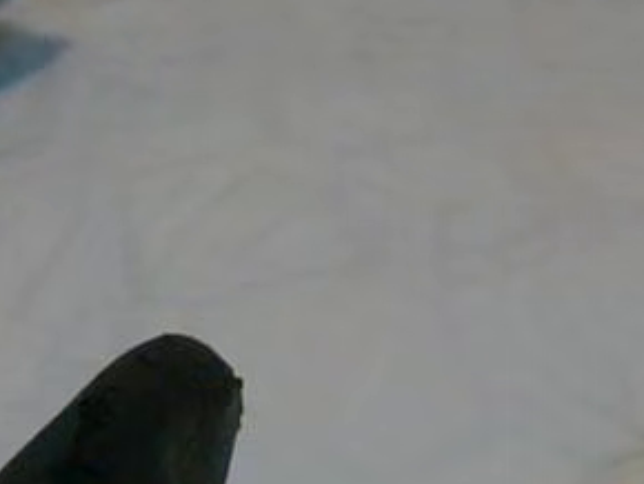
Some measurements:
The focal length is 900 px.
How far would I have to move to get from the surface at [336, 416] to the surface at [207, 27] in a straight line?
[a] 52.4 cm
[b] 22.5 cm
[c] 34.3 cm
c
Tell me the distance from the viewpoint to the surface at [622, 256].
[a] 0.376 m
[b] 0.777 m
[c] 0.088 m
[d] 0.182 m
a
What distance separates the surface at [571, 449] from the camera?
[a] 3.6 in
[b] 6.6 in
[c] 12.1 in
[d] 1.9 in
c
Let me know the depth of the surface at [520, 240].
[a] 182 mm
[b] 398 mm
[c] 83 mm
b
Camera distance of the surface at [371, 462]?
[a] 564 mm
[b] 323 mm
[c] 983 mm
b
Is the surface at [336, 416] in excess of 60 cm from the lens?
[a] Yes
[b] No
b
